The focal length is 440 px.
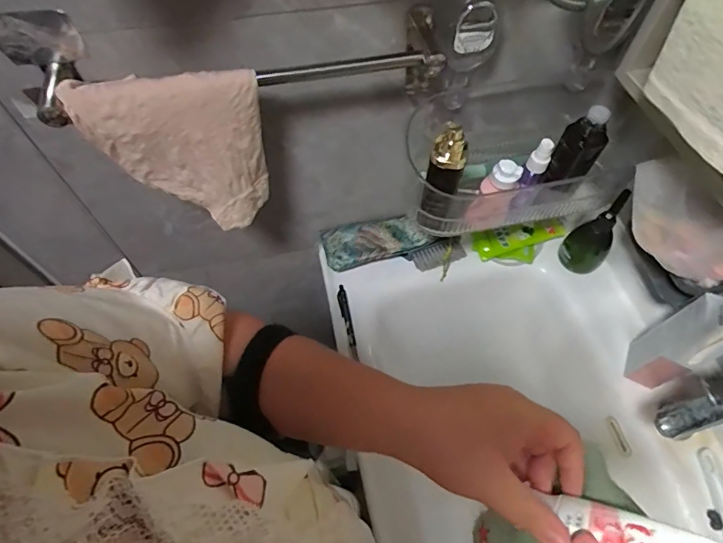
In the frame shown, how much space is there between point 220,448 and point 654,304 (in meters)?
0.681

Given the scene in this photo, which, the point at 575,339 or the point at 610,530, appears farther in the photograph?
the point at 575,339

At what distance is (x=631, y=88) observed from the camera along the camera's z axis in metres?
0.540

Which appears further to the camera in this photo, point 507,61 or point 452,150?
point 507,61

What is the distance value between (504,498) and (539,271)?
0.540m

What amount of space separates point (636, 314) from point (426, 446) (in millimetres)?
561

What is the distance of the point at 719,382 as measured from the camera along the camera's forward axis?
1.505 ft

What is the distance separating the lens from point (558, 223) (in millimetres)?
757

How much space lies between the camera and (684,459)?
58.5cm

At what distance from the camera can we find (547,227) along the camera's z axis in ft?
2.459

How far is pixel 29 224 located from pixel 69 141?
173 millimetres

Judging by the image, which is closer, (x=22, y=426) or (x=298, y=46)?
(x=22, y=426)

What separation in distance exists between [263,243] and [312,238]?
80mm

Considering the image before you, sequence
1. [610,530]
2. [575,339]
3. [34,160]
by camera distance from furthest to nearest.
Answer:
[575,339], [34,160], [610,530]

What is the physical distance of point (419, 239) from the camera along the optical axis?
0.710 metres

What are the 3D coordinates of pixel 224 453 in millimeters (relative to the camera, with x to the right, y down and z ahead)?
(-69, 92, 223)

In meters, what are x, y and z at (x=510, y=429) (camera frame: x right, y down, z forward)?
(0.089, 0.094, 0.264)

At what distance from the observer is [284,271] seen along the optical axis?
826 mm

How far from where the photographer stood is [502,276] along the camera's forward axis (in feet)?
2.476

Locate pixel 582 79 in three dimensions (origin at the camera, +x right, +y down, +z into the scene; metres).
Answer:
(0.278, -0.241, 0.558)

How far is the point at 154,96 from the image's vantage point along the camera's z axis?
0.411 meters

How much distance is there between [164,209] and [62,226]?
0.438 ft

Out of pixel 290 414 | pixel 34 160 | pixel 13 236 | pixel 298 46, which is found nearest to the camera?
pixel 290 414
